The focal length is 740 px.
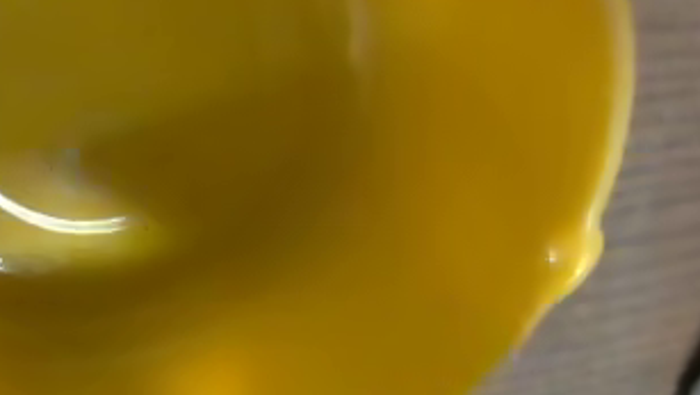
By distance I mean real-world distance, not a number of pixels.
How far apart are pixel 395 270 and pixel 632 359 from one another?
3.24 inches

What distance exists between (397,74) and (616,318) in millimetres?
76

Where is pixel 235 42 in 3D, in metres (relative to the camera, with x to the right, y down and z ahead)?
(-0.012, -0.015, 0.074)

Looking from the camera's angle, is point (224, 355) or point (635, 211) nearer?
point (224, 355)

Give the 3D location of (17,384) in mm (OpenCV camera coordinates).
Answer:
(-32, 18, 67)

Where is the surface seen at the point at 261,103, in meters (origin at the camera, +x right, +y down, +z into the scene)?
(-0.010, -0.010, 0.078)

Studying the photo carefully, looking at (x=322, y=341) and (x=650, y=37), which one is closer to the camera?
(x=322, y=341)

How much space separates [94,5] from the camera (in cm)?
6.6

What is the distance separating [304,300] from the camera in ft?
0.256

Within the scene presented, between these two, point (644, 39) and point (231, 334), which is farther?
point (644, 39)

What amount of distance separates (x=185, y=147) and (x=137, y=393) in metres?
0.026

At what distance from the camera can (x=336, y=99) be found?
80 mm

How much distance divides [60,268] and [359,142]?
0.112ft

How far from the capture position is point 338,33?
7.8 centimetres

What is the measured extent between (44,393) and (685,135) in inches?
3.77

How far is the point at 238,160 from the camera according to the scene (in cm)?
8.0

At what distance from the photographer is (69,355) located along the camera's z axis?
0.071 metres

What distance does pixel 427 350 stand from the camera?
73 mm

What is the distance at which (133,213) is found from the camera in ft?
0.250

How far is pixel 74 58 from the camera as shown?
0.221ft

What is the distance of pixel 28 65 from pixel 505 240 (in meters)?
0.047
